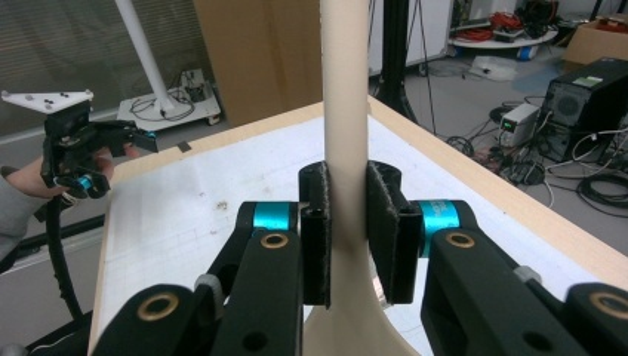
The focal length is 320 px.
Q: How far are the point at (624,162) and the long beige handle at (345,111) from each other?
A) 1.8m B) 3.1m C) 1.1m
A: A) 1.8m
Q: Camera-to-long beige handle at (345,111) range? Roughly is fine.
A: 0.1m
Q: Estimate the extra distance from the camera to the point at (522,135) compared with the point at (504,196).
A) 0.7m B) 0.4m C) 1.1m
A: C) 1.1m
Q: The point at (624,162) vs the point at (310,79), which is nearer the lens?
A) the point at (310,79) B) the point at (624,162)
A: B) the point at (624,162)
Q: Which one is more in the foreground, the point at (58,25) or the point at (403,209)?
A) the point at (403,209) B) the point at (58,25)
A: A) the point at (403,209)
